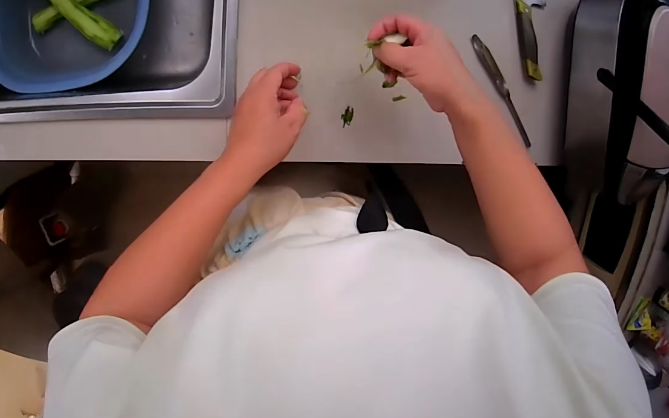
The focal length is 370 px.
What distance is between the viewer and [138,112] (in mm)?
390

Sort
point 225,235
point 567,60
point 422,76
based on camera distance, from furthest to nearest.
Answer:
1. point 567,60
2. point 225,235
3. point 422,76

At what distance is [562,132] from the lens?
22.22 inches

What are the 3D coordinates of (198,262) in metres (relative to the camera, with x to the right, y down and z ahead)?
(-0.123, 0.051, 0.323)

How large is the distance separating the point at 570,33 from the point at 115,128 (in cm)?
70.8

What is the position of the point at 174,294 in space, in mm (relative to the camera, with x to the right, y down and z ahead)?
(-139, 79, 303)

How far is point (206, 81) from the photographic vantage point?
40.4 cm

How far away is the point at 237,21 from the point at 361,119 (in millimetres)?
199

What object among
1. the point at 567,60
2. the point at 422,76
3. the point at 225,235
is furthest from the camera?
the point at 567,60

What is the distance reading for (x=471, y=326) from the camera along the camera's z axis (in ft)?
0.727

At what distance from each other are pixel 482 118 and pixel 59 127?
1.579 ft

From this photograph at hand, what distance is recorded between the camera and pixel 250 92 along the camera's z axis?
1.158ft

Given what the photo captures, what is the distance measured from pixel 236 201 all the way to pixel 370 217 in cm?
13.0

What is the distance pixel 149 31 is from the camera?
0.513m

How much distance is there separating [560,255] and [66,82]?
68.2 centimetres

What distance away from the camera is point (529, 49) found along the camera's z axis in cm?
48.0

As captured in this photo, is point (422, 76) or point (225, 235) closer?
point (422, 76)

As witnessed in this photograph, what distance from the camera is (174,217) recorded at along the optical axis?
32.9 cm

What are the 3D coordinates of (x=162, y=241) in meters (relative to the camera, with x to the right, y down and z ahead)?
(-0.158, 0.033, 0.318)

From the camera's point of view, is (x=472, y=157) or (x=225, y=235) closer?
(x=472, y=157)

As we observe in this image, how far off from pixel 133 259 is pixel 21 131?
0.248 metres

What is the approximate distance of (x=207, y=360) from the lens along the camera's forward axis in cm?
20.3
